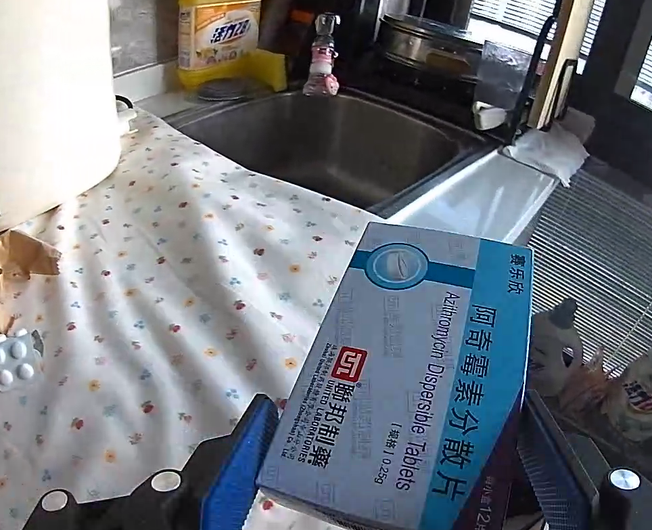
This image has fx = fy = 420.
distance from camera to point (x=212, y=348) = 9.5 inches
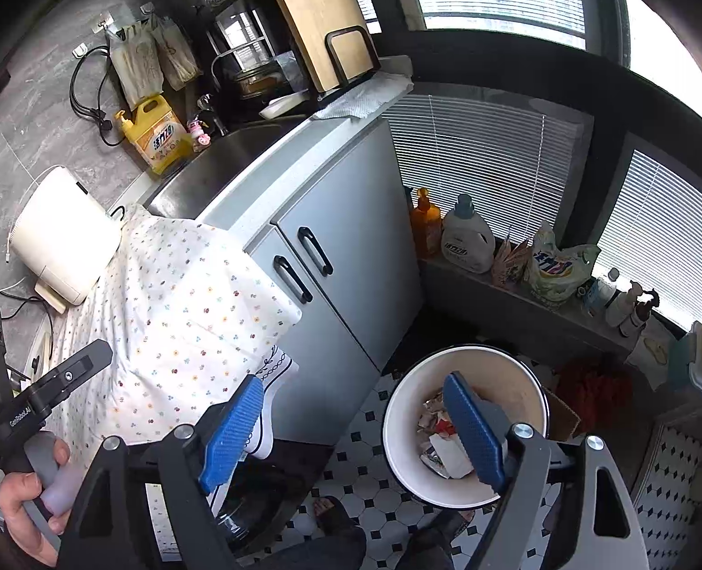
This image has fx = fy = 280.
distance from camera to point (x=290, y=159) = 14.5 inches
